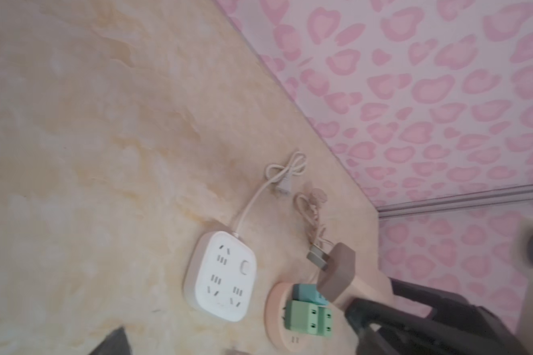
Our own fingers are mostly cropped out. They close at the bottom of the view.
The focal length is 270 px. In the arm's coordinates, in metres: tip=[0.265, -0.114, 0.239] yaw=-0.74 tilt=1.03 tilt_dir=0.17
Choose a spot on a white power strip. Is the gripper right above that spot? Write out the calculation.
White power strip: pixel (220, 277)
Going straight down, the gripper lands at: (56, 303)
Gap right in the picture ≈ 0.171 m
Gap up in the picture ≈ 0.020 m
Picture right, in the arm's axes = (cos(yaw), sin(yaw)) = (cos(-0.74), sin(-0.74)) = (0.738, -0.674)
Picture up, in the arm's axes = (-sin(yaw), cos(yaw)) = (0.674, 0.738)
Move = gap right × picture right + gap up × picture up = 0.171 × (0.738, -0.674) + 0.020 × (0.674, 0.738) = (0.140, -0.100) m
Goal = tip + move = (0.265, -0.114) + (0.140, -0.100) = (0.405, -0.214) m
Distance to move = √(0.140² + (-0.100)²) = 0.172 m
Lined up (within 0.02 m)? 0.172 ≥ 0.02, so no
